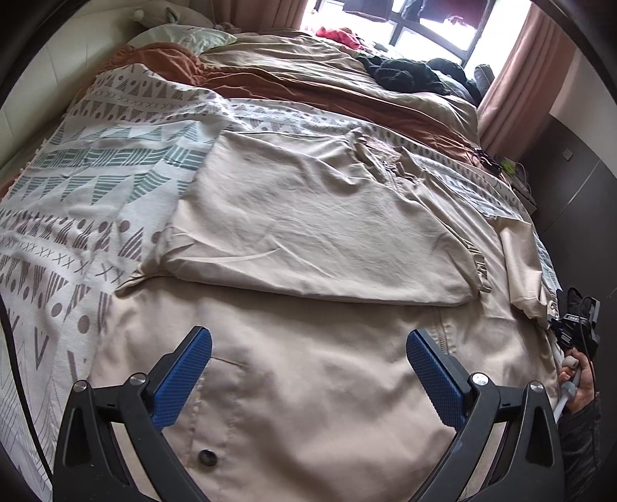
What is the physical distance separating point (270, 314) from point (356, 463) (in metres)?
0.146

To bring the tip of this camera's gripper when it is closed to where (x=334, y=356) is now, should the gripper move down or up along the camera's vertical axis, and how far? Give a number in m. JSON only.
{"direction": "down", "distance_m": 0.046}

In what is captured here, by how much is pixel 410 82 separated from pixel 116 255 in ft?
3.721

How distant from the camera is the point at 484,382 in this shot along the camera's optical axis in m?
0.060

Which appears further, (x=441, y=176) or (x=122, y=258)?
(x=441, y=176)

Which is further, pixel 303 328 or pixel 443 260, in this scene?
pixel 443 260

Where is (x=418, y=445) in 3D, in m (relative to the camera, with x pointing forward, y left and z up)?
(0.142, -0.095, -0.155)

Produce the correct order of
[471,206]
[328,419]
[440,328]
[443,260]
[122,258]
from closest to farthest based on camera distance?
[328,419]
[122,258]
[440,328]
[443,260]
[471,206]

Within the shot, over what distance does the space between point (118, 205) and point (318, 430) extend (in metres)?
0.326

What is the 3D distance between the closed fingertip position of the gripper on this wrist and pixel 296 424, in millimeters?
84

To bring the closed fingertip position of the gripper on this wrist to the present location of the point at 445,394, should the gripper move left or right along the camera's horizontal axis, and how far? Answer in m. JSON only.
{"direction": "right", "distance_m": 0.052}

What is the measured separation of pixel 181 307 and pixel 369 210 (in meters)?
0.268

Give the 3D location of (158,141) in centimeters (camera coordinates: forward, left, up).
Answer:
(32.5, 26.3, 21.6)

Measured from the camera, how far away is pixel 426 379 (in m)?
0.086

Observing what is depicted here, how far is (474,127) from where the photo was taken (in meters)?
0.835

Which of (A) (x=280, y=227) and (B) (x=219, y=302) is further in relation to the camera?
(A) (x=280, y=227)

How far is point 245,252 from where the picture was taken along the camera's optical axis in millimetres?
238

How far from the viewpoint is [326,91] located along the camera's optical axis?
571 mm

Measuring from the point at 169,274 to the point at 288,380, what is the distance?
142 millimetres

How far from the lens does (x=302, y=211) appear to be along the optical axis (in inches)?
11.78

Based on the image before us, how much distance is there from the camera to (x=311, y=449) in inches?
5.25

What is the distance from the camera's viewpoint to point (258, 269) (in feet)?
0.725

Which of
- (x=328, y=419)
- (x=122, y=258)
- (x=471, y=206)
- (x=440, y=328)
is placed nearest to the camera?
(x=328, y=419)

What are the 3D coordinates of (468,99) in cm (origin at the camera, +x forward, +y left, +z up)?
(101.2, -106.4, 107.8)

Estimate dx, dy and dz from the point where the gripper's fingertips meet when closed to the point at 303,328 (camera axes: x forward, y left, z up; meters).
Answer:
(0.075, 0.003, -0.023)

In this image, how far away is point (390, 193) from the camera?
36.2 cm

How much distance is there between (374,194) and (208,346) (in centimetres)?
32.0
